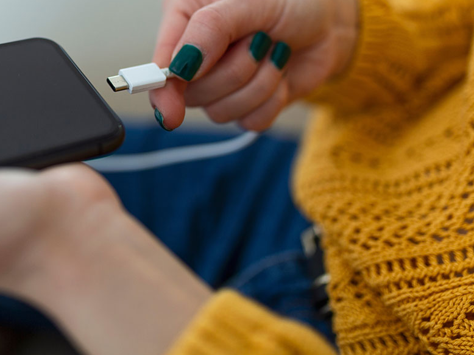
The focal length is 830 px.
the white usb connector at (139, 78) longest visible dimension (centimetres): 3.6
